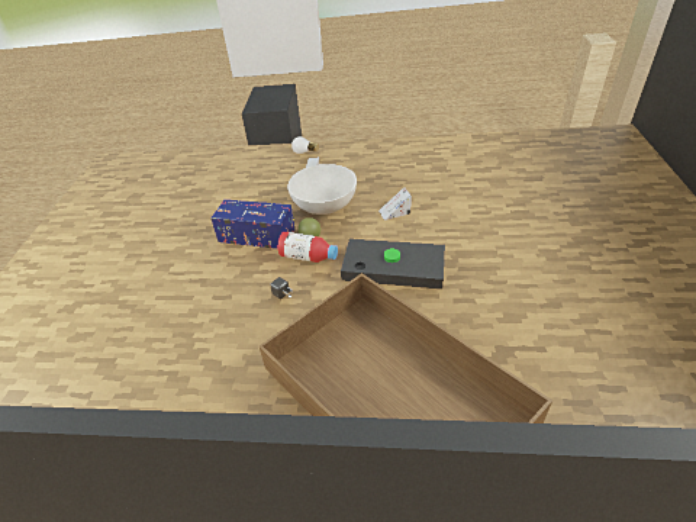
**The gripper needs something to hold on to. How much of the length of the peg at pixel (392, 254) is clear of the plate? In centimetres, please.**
0.9 cm

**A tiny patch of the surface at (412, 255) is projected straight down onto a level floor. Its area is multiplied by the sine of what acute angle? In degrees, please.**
90°

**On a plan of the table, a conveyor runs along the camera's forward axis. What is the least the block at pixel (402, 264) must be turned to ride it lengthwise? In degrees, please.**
77°

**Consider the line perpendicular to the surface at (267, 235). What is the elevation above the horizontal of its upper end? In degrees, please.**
0°

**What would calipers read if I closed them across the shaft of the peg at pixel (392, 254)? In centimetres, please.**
3.4 cm

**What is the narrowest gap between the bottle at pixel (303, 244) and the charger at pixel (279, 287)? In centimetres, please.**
7.5 cm

